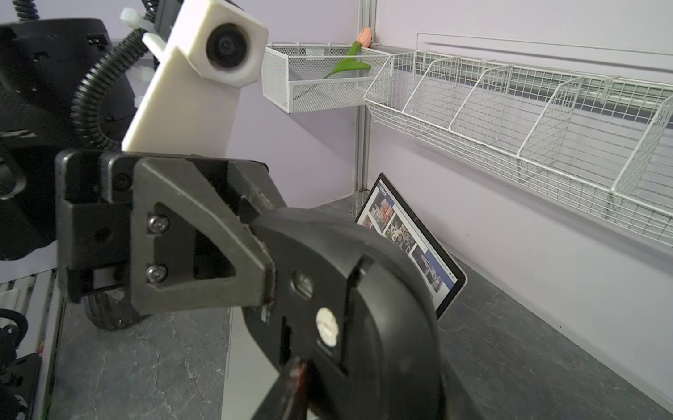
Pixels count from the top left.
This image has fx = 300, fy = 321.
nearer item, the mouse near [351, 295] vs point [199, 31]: The mouse near [351, 295]
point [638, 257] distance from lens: 16.1 inches
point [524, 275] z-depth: 22.6 inches
